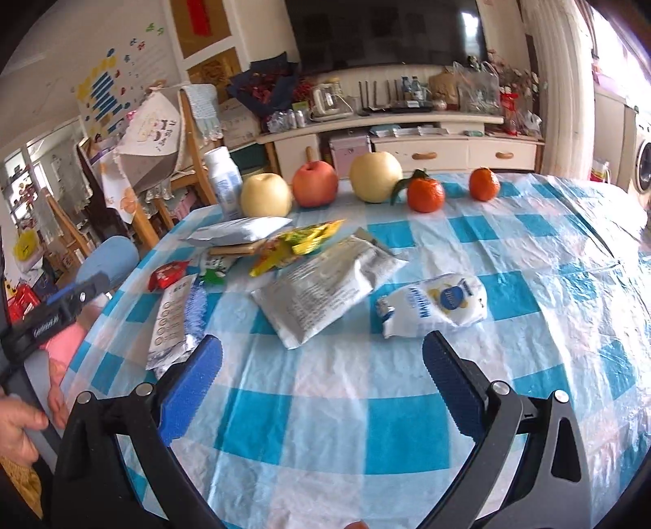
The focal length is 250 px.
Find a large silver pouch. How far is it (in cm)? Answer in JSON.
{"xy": [326, 289], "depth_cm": 22.0}
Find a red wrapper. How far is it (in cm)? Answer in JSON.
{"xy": [167, 273], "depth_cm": 29.4}
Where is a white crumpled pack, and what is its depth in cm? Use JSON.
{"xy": [435, 304], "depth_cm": 18.2}
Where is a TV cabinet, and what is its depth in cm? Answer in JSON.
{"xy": [407, 142], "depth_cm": 117.1}
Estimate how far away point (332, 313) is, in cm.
20.4
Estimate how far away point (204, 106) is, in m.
1.072
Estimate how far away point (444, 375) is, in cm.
8.2
